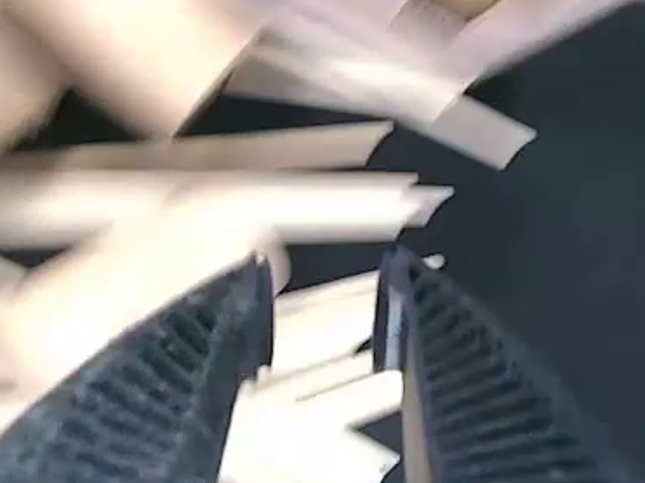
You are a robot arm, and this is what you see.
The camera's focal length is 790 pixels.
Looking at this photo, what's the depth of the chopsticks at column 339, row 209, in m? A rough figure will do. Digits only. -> 0.34
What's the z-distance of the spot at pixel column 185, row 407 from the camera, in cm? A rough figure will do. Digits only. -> 10
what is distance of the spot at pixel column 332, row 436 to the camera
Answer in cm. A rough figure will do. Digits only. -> 33
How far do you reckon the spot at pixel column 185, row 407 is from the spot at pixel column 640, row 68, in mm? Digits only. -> 334
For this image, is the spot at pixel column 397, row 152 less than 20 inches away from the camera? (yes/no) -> yes
